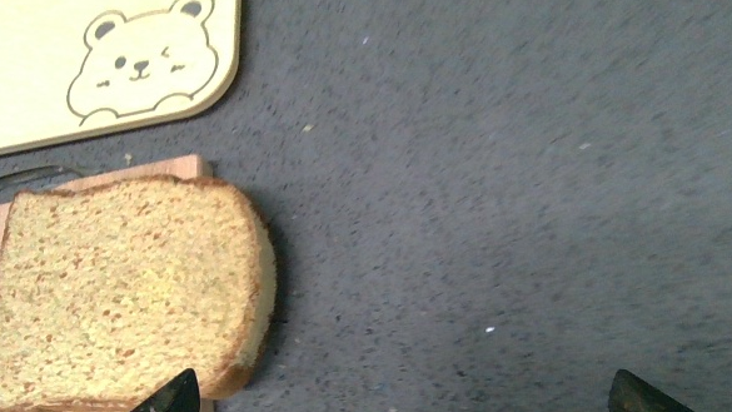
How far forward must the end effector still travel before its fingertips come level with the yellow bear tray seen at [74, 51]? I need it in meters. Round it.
0.28

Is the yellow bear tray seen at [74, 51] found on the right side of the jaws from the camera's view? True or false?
False.

